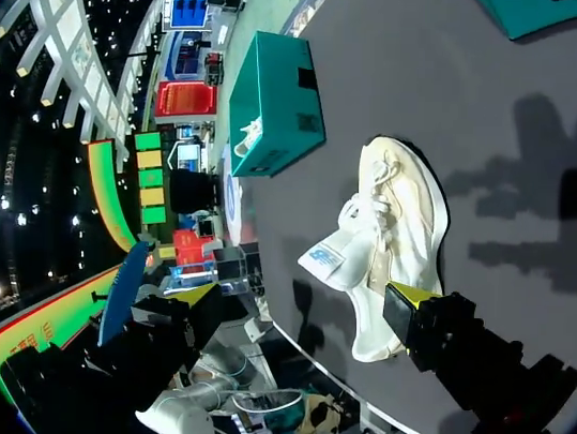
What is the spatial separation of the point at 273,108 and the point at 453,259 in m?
0.401

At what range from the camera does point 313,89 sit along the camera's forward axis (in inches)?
17.67

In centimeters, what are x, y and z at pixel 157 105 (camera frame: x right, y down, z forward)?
(-420.7, -342.2, 569.6)

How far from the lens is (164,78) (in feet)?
18.192

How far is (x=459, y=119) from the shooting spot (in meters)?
0.189

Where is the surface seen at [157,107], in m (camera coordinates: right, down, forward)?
(-4.195, -3.347, 5.708)

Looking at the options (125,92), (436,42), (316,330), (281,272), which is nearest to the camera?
(436,42)

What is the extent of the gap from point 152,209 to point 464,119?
7701mm

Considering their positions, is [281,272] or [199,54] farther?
[199,54]

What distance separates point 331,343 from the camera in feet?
1.705

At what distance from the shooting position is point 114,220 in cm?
570.1

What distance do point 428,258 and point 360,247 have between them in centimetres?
9.2

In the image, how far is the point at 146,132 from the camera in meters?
6.141

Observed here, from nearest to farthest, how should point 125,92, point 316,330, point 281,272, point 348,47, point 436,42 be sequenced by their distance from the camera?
point 436,42 → point 348,47 → point 316,330 → point 281,272 → point 125,92

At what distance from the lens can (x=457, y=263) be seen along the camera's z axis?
8.52 inches

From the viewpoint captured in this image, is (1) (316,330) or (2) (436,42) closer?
(2) (436,42)

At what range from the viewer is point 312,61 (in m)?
0.454

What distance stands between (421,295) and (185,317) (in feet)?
0.320

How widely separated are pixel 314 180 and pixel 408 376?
1.513 ft

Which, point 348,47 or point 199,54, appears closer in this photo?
point 348,47

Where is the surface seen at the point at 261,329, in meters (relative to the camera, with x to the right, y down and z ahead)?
(-0.273, 1.096, 2.016)

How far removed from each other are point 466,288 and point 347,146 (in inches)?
12.22

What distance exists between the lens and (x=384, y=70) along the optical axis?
0.898ft
